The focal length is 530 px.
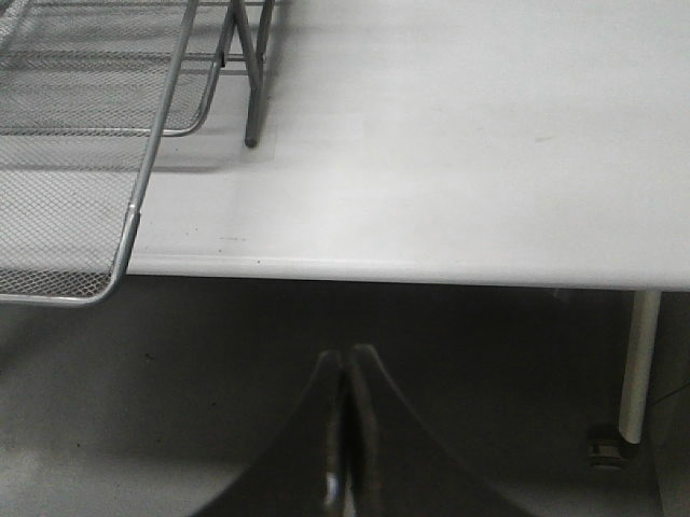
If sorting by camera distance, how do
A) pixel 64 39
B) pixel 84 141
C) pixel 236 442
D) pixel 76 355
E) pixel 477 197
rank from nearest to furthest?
pixel 477 197, pixel 84 141, pixel 64 39, pixel 236 442, pixel 76 355

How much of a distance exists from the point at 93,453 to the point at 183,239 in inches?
29.97

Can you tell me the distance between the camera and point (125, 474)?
95.9cm

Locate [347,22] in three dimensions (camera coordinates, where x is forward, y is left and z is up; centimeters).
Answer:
(52.6, -0.6, 22.1)

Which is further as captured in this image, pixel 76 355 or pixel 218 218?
pixel 76 355

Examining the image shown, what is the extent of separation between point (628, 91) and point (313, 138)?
0.894 ft

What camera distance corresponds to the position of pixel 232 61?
19.38 inches

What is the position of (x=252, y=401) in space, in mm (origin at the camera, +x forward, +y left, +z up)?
(994, 166, -290)

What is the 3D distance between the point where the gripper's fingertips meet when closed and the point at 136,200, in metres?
0.237

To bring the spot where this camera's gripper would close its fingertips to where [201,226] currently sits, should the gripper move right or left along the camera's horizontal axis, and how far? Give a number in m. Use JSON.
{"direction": "left", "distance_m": 0.113}

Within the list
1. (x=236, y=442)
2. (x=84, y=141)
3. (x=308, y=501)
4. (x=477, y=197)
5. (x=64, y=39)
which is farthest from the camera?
(x=236, y=442)

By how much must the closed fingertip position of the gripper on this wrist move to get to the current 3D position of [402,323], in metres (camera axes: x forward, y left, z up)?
(0.868, -0.110, -0.112)

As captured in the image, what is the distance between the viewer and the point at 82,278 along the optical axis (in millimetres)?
321

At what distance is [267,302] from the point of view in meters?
0.955

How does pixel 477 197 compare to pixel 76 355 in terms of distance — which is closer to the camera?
pixel 477 197

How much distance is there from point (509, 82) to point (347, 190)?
18.1 cm

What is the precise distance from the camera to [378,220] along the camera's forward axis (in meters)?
0.411

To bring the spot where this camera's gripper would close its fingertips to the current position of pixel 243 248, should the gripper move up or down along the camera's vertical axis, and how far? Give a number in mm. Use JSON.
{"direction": "up", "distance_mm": 30}

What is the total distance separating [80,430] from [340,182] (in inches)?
33.42

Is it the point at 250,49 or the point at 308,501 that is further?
the point at 250,49

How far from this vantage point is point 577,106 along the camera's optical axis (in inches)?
17.87

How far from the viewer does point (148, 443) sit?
0.979 meters

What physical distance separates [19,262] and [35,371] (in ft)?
2.572

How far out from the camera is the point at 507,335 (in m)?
0.961

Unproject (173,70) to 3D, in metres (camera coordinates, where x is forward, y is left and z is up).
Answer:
(0.353, 0.111, 0.116)

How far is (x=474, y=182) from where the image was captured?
1.385 feet

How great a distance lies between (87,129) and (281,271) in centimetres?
20.9
